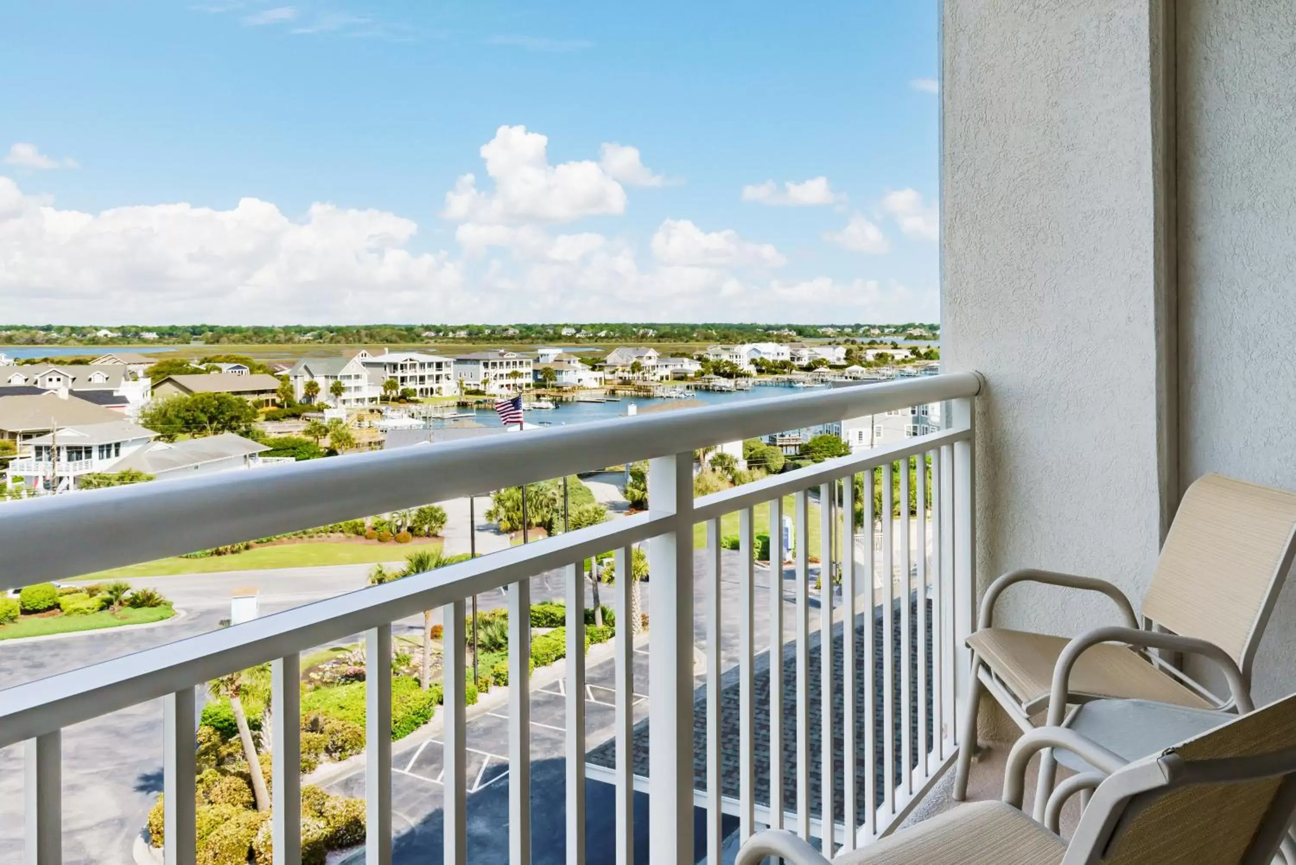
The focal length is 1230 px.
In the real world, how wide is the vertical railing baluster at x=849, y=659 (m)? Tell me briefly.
That'd be about 0.03 m.
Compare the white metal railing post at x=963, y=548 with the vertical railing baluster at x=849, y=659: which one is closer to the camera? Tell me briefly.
Looks like the vertical railing baluster.
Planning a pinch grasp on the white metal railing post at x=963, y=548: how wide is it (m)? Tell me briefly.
Approximately 0.05 m.
